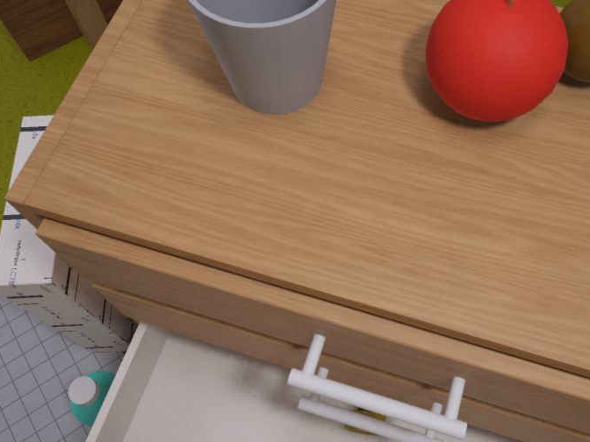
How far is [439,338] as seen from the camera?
0.36 metres

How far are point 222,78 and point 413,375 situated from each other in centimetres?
24.1

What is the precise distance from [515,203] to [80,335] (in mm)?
609

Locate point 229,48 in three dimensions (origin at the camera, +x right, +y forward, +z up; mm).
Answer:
(-36, 349, 96)

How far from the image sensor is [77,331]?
785 mm

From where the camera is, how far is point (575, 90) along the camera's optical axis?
40.8cm

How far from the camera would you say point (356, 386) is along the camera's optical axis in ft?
1.70

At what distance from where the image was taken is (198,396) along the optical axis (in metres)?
0.63

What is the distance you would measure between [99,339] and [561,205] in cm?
63.5

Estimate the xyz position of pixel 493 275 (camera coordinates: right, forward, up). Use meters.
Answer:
(0.116, 0.357, -0.032)

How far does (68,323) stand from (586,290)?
0.60 m

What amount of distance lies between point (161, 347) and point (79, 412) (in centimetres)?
15.6

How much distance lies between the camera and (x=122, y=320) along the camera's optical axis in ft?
2.73

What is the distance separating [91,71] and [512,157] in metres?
0.29

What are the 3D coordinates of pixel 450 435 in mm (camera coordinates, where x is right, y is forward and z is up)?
(94, 373, -130)

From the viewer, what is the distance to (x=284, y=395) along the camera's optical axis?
62.8 cm

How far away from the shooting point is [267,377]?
0.64m

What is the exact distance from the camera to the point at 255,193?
391mm
